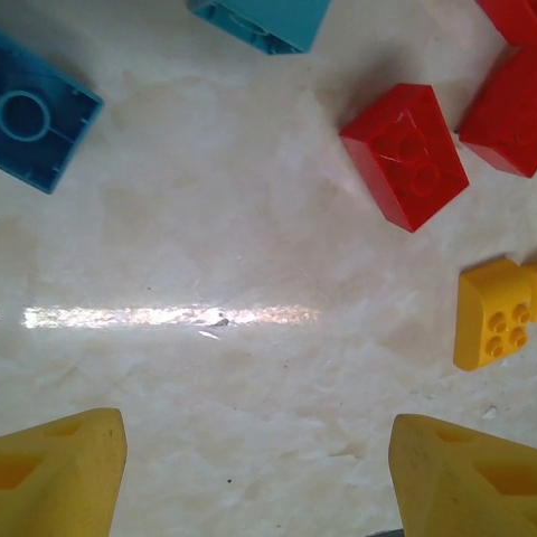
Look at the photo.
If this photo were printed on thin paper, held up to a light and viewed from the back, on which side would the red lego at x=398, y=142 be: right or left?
left
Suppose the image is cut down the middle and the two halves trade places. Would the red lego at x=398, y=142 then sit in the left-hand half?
yes
